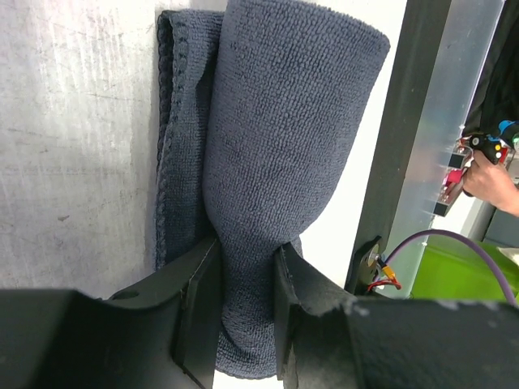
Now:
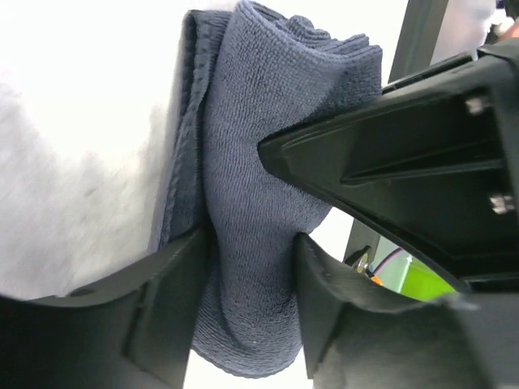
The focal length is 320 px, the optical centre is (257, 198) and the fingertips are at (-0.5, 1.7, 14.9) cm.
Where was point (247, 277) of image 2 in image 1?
[241, 289]
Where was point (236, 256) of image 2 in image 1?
[232, 270]
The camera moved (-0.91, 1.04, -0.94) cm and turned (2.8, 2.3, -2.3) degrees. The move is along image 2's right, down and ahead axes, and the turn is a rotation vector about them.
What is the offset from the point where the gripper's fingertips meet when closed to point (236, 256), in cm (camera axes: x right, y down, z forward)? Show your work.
Match in image 1: (232, 270)
Lens distortion: small
Without the rotation = (232, 270) rotated by (-2.8, -2.3, 2.3) degrees = (215, 286)
Shift in y = 286 - 256 = 30 px
Pixels from centre = 286 - 198 = 88 px
Depth = (focal length * move down - pixels from centre * move ahead) / shift = (320 * 1.04 - 88 * (-0.94)) / 30 = (332.8 - (-82.72)) / 30 = 415.52 / 30 = 13.9 cm
Right of the camera = (x - centre x) * depth / focal length = (236 - 257) * 13.9 / 320 = -0.9 cm
Down from the camera = (y - centre y) * depth / focal length = (256 - 198) * 13.9 / 320 = 2.5 cm
From the fingertips = (right, down, depth) - fingertips = (-0.9, 2.5, 13.9) - (-0.5, 1.7, 14.9) = (-0.4, 0.8, -1.0) cm
Between the fingers? yes
